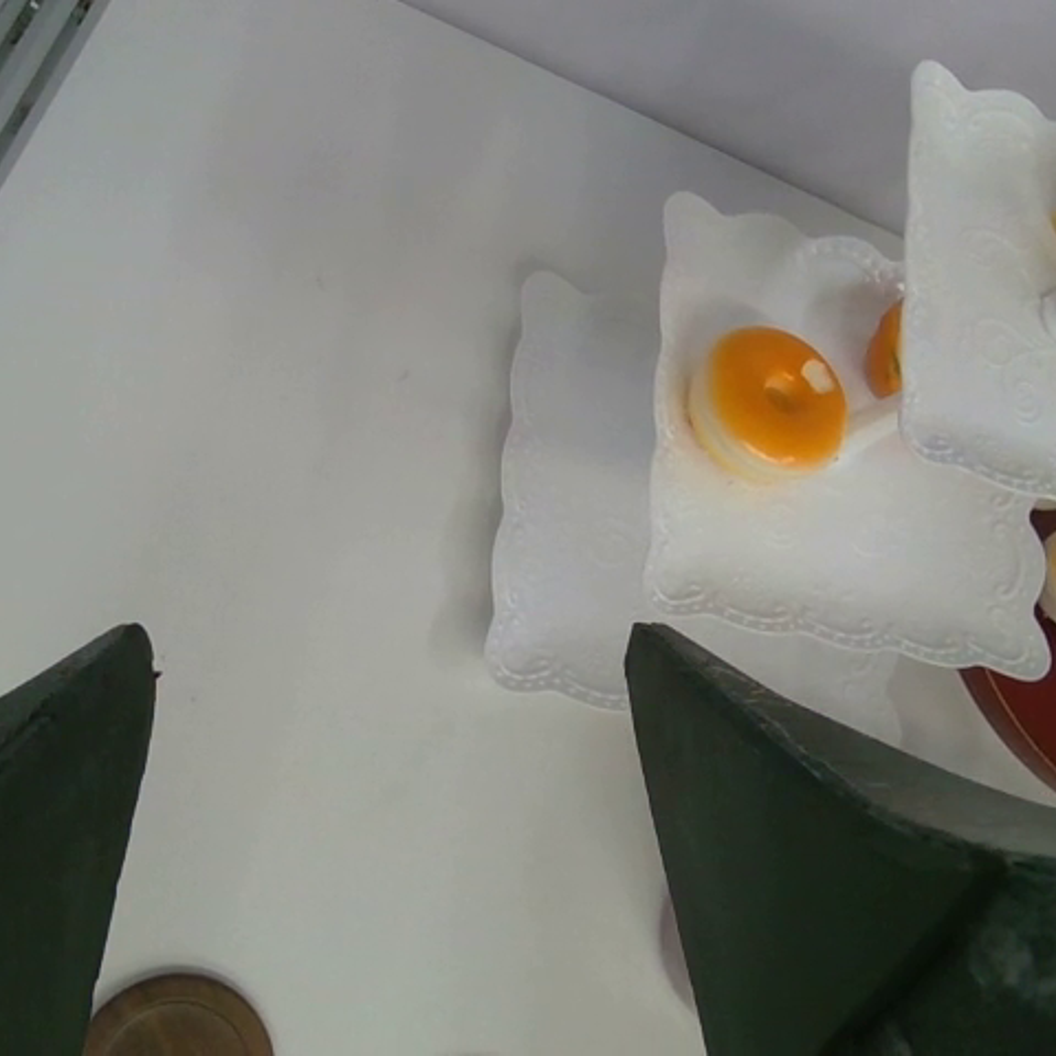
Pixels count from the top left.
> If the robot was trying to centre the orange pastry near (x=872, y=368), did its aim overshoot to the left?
yes
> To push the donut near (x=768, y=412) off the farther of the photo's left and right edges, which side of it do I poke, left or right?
right
